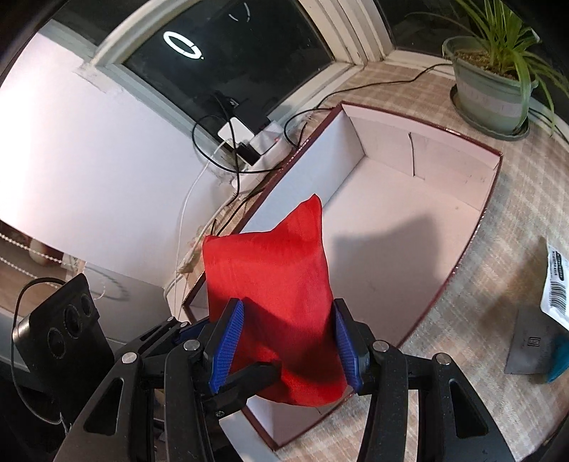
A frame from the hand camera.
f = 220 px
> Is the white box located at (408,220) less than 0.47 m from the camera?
Yes
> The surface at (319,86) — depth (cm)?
38
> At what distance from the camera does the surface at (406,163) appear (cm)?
23
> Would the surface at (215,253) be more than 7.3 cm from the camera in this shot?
Yes
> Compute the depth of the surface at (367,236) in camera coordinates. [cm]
25
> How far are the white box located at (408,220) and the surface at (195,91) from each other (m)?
0.39
